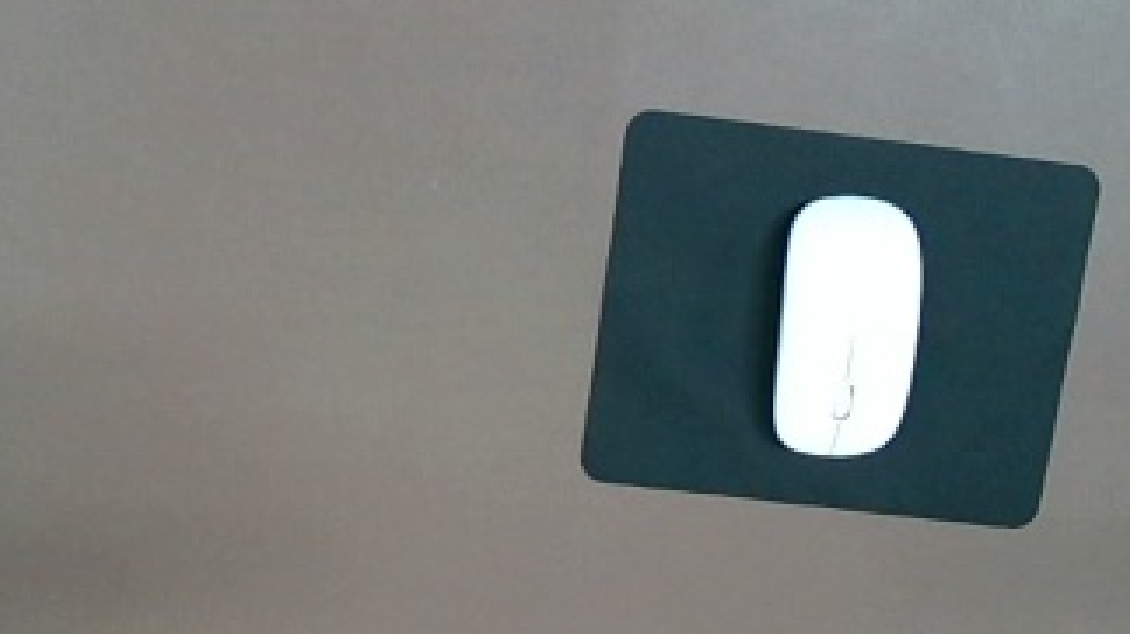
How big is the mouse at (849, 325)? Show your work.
Real span ≈ 11.2 cm
Edge pixels: (838, 455), (860, 197)
Span in the image = √((860 - 838)² + (455 - 197)²) = 259 px
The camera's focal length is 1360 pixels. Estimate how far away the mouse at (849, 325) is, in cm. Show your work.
Depth = focal length · real span / span in the image = 1360 · 11.2 / 259 = 58.8 cm
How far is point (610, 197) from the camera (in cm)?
57.8
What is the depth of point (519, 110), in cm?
57.1
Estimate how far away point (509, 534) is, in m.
0.599
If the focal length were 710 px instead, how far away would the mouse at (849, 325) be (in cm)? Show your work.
Depth = focal length · real span / span in the image = 710 · 11.2 / 259 = 30.7 cm
